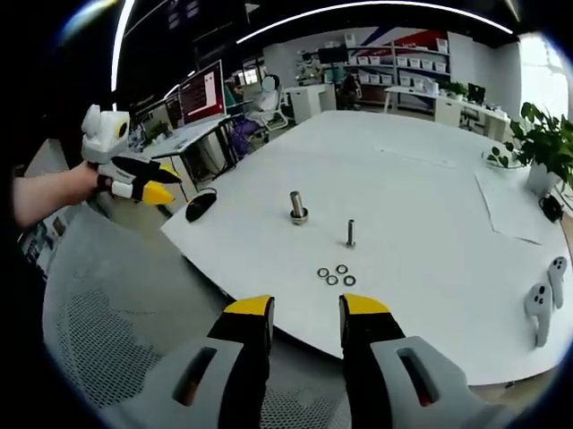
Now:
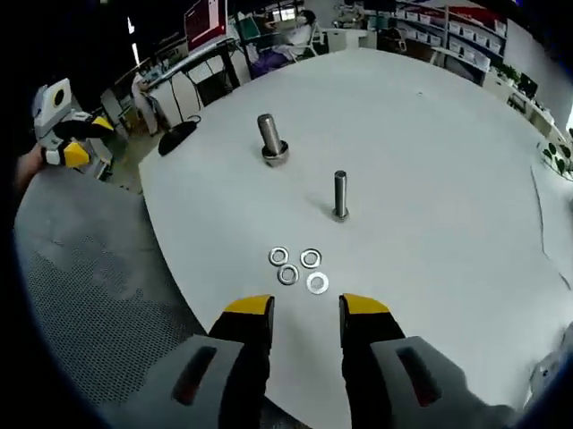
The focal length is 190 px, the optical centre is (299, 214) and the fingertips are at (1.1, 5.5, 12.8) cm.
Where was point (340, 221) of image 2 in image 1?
[352, 248]
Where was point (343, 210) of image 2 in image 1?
[352, 241]
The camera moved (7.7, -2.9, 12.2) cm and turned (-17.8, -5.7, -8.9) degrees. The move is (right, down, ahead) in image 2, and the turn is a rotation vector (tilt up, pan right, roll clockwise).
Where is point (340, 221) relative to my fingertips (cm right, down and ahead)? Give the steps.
In image 1: (352, 248)
Lens distortion: small
With the camera's turn undone = (352, 248) rotated by (17.8, 5.7, 8.9) degrees = (371, 198)
Parallax in x = 371 - 340 = 31 px
Pixels from centre = 371 - 299 = 72 px
Depth = (focal length * move right - pixels from centre * move ahead) / parallax = (190 * 7.7 - 72 * 12.2) / 31 = (1463 - 878.4) / 31 = 584.6 / 31 = 18.9 cm
Right of the camera = (x - centre x) * depth / focal length = (340 - 299) * 18.9 / 190 = 4.1 cm
Down from the camera = (y - centre y) * depth / focal length = (221 - 214) * 18.9 / 190 = 0.7 cm
From the fingertips = (right, down, depth) - fingertips = (4.1, 0.7, 18.9) - (1.1, 5.5, 12.8) = (3.0, -4.8, 6.1) cm
Would closing now pinch that exact spot? no
